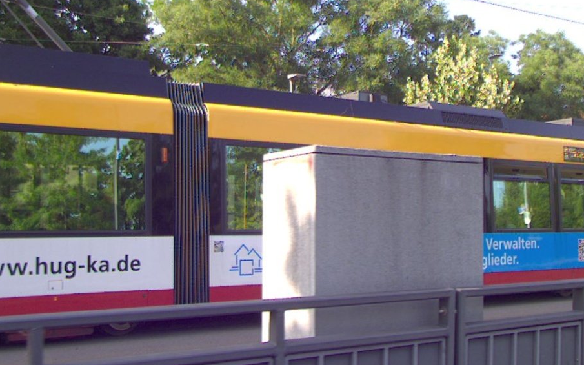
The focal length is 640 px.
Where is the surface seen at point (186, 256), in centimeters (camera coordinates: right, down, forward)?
(-138, 94, 830)

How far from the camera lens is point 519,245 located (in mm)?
11481

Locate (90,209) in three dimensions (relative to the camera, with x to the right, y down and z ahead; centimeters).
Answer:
(-247, 32, 773)

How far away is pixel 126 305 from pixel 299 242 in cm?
618

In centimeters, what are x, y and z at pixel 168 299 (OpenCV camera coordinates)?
(-159, 145, 809)

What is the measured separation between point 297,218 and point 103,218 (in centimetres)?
629

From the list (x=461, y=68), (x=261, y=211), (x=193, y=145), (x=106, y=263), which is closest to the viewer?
(x=261, y=211)

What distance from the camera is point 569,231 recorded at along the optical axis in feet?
40.0

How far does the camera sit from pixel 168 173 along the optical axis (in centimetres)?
827

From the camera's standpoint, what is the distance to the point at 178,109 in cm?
843

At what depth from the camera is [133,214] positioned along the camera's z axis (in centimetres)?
847

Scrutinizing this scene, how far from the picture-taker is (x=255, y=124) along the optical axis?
8.92 m

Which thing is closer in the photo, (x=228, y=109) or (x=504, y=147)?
(x=228, y=109)

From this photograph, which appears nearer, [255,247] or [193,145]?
[255,247]

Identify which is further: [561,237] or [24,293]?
[561,237]

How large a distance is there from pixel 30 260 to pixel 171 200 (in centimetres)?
189

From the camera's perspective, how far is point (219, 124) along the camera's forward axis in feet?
28.4

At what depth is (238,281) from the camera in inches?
339

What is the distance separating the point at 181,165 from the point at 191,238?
36.9 inches

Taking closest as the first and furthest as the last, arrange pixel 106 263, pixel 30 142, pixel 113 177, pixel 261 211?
pixel 261 211 < pixel 106 263 < pixel 30 142 < pixel 113 177

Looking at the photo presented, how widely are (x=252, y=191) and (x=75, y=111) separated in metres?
5.89

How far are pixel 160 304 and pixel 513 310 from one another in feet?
18.4

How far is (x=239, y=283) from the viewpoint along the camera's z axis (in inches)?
338
